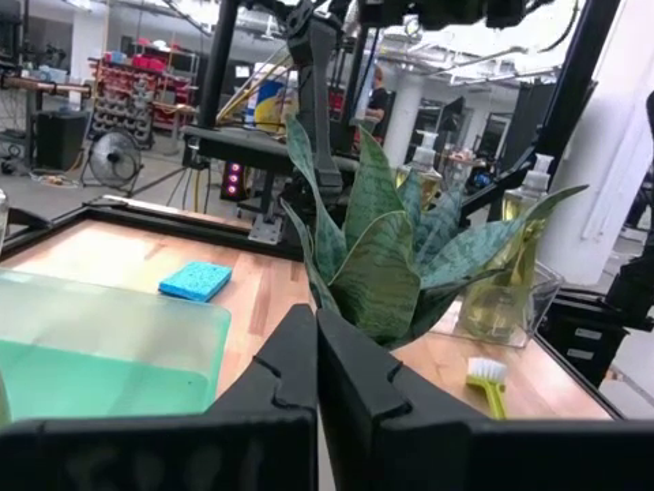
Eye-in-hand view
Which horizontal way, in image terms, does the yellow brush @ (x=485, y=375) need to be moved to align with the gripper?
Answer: Left
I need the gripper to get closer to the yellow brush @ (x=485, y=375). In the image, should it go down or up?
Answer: Down
